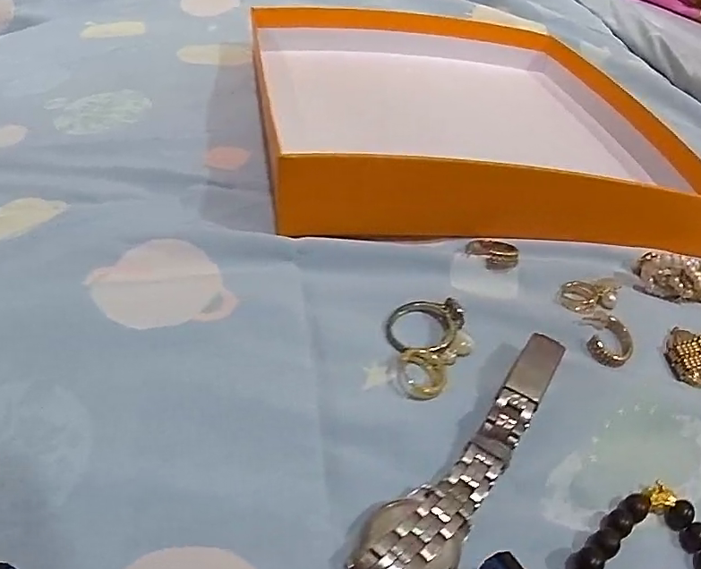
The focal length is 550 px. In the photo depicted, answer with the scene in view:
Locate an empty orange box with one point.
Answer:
[498, 200]

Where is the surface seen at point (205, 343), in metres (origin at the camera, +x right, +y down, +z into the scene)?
(-0.041, 0.016, 0.151)

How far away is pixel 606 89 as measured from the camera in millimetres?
299

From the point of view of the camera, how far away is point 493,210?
19.0 cm

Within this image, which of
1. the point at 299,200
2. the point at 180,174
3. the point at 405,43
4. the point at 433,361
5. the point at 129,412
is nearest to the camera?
the point at 129,412

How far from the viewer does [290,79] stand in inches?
11.60

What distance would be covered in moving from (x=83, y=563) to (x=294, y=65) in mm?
287

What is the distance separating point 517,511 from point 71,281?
5.96 inches

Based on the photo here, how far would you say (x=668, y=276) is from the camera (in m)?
0.19

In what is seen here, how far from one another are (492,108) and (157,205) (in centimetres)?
19.4

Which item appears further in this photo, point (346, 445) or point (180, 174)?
point (180, 174)

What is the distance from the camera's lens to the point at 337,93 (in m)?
0.28

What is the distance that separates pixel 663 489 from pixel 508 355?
6.2 cm

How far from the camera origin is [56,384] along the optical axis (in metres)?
0.14

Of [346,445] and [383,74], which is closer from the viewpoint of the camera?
[346,445]

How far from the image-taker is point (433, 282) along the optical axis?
0.18 metres

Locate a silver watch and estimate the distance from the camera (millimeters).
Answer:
(435, 517), 117 millimeters

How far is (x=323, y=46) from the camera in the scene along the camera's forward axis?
33.2 cm

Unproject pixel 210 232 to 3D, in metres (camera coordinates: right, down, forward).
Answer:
(-0.048, -0.019, 0.187)
